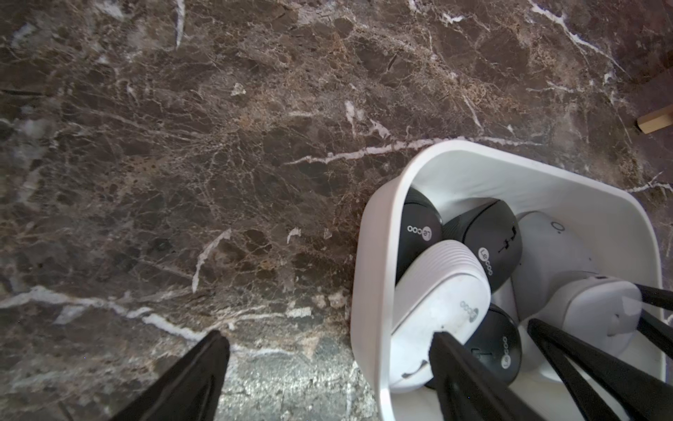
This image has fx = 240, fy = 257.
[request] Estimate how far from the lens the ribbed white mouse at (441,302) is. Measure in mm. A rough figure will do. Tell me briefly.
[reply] 129 mm or so.
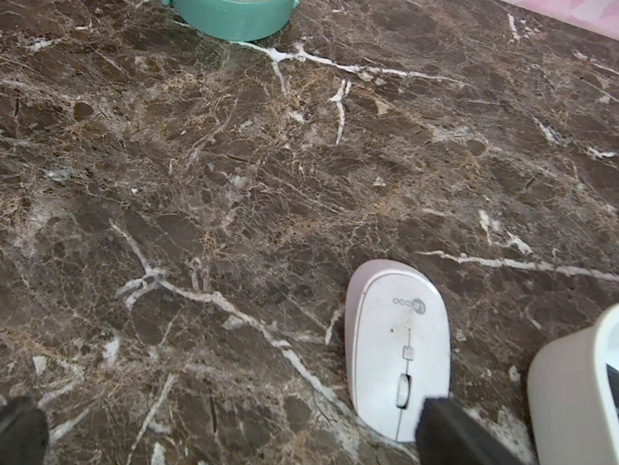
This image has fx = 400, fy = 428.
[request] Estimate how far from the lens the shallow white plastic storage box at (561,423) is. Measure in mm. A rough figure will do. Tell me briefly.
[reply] 251 mm or so.
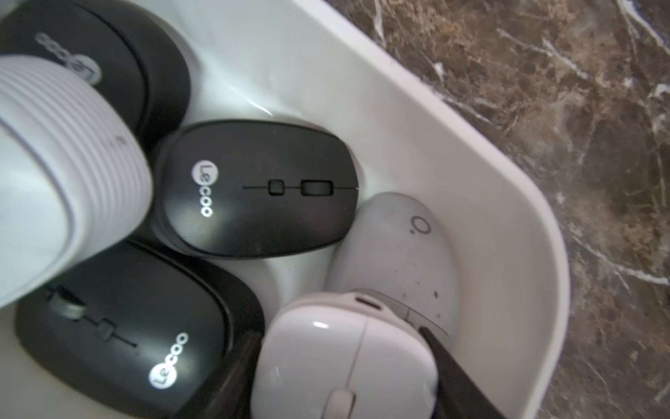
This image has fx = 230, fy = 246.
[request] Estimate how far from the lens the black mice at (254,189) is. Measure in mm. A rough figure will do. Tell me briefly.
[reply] 99 mm or so.
